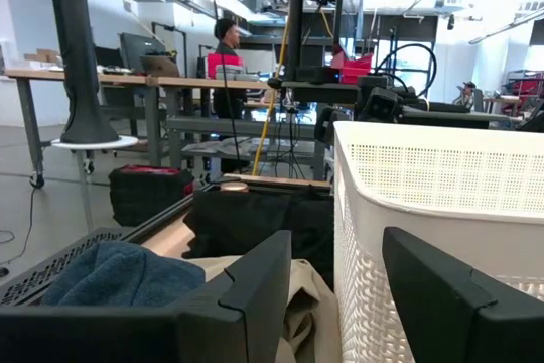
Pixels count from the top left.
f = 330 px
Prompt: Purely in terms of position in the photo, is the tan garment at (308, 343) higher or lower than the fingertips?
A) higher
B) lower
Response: B) lower

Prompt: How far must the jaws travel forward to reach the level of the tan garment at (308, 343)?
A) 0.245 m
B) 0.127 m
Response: B) 0.127 m

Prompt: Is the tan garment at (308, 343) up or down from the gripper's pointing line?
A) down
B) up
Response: A) down

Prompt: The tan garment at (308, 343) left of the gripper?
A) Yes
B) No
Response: A) Yes

